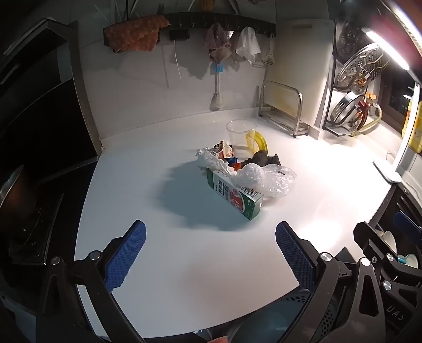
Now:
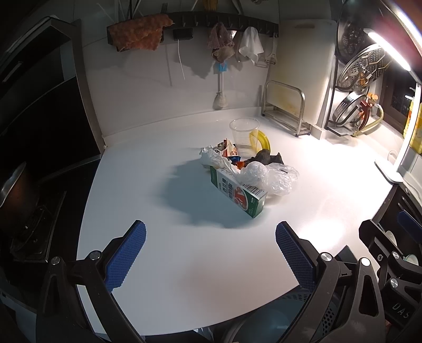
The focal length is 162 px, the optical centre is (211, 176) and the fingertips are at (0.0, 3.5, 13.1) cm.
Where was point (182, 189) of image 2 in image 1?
[179, 191]
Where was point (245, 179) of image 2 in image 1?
[241, 182]
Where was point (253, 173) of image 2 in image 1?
[249, 175]
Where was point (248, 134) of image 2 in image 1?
[245, 135]
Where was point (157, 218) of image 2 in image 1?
[154, 220]
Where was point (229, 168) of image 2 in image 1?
[225, 170]
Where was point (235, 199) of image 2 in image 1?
[232, 201]
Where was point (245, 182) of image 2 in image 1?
[241, 185]
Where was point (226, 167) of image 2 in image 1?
[222, 169]
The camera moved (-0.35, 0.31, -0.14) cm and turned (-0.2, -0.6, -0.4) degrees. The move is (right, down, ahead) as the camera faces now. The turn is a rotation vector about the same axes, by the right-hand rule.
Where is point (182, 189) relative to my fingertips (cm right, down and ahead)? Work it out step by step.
In image 1: (179, 191)
Lens distortion: small
Without the rotation = (179, 191) rotated by (0.2, 0.6, 0.4) degrees = (181, 190)
Parallax in x = 181 − 182 = -1 px, too small to triangulate
Estimated depth ≈ 33.1 cm
Right of the camera ≈ -5.9 cm
Down from the camera ≈ 2.5 cm
From the fingertips = (right, down, depth) − fingertips = (-5.9, 2.5, 33.1) − (0.0, 3.5, 13.1) = (-5.9, -1.0, 20.0) cm
Is that point where the fingertips would close? no
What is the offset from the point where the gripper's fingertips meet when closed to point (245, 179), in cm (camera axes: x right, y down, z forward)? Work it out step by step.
In image 1: (241, 182)
Lens distortion: small
Without the rotation = (241, 182) rotated by (0.2, 0.6, 0.4) degrees = (243, 182)
Parallax in y = 182 − 179 = 3 px, too small to triangulate
Estimated depth ≈ 24.4 cm
Right of the camera ≈ 5.3 cm
Down from the camera ≈ 0.5 cm
From the fingertips = (right, down, depth) − fingertips = (5.3, 0.5, 24.4) − (0.0, 3.5, 13.1) = (5.3, -3.0, 11.3) cm
Is that point where the fingertips would close? no
